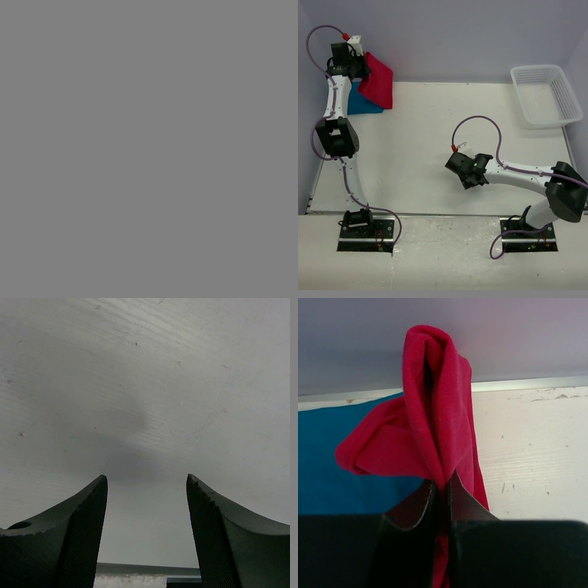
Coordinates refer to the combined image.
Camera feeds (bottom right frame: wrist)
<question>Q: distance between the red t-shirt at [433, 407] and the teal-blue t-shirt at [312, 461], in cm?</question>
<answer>Around 24 cm.</answer>
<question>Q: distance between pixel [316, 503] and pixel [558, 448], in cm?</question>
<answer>Around 35 cm.</answer>
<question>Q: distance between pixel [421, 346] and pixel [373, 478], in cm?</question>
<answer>Around 22 cm.</answer>
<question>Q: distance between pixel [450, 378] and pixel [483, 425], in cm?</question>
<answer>Around 23 cm.</answer>
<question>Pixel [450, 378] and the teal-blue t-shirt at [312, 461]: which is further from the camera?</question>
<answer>It would be the teal-blue t-shirt at [312, 461].</answer>
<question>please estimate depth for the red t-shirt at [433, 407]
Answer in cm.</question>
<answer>The depth is 13 cm.</answer>
